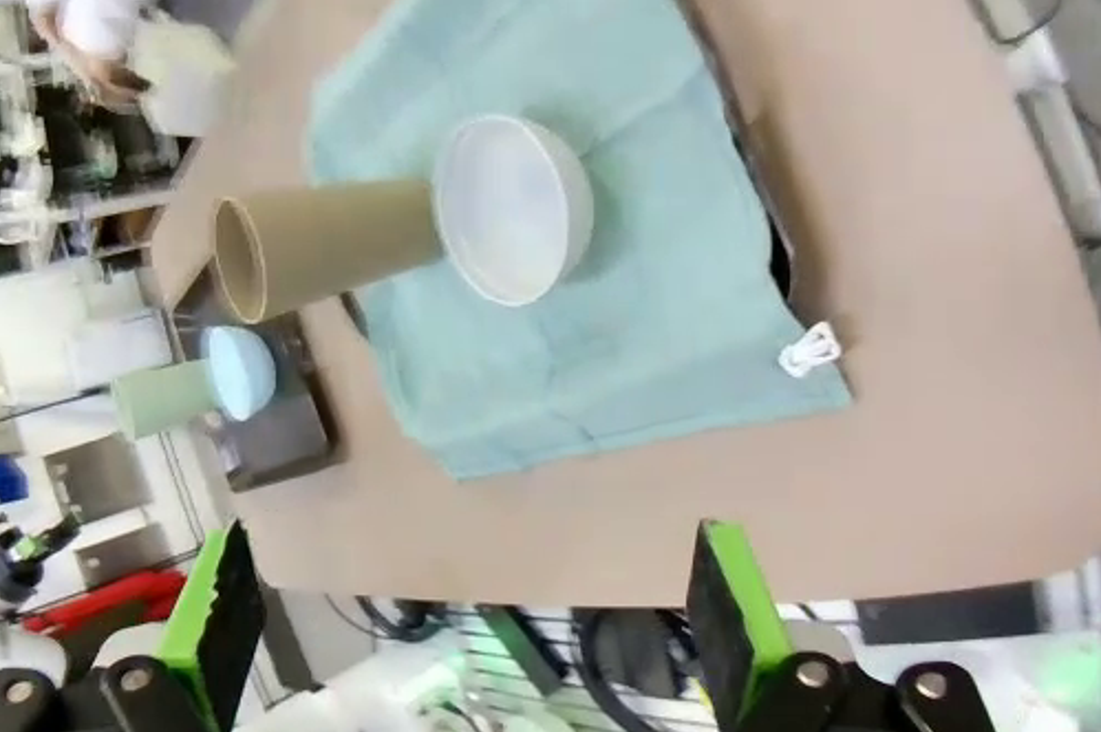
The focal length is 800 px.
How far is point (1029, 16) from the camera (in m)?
0.805
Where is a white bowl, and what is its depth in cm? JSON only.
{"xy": [512, 199], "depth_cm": 50.2}
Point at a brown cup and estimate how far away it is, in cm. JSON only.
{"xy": [292, 250], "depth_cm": 49.5}
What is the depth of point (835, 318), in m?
0.387
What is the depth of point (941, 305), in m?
0.333
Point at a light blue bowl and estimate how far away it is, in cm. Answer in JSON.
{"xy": [239, 360], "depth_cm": 85.7}
